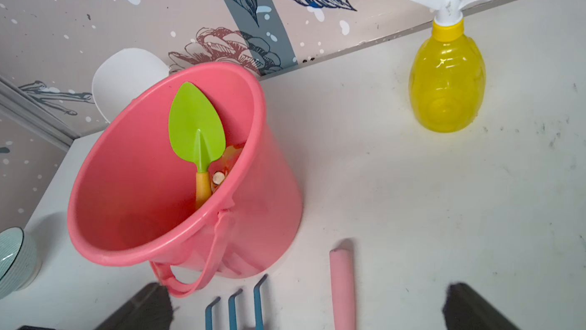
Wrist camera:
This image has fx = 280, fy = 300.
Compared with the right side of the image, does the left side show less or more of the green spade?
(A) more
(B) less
A
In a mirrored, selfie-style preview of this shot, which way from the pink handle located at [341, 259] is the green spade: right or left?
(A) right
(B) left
A
